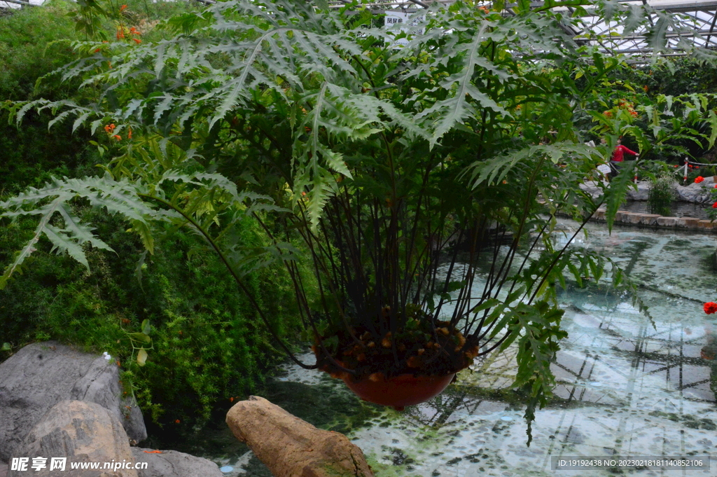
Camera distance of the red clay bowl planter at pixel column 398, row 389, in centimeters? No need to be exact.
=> The estimated depth of the red clay bowl planter at pixel column 398, row 389 from the camera is 198cm.
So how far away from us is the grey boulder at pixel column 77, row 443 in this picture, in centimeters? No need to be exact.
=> In this image, the depth of the grey boulder at pixel column 77, row 443 is roughly 232cm.
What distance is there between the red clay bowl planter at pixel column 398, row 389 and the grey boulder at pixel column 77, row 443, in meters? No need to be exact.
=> The grey boulder at pixel column 77, row 443 lies at a distance from the red clay bowl planter at pixel column 398, row 389 of about 1.04m.
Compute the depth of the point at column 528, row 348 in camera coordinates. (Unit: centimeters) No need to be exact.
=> The point at column 528, row 348 sits 179cm from the camera.
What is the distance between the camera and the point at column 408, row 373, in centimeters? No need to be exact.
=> Along the camera's viewing axis, the point at column 408, row 373 is 195cm out.
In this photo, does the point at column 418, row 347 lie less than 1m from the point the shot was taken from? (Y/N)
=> N
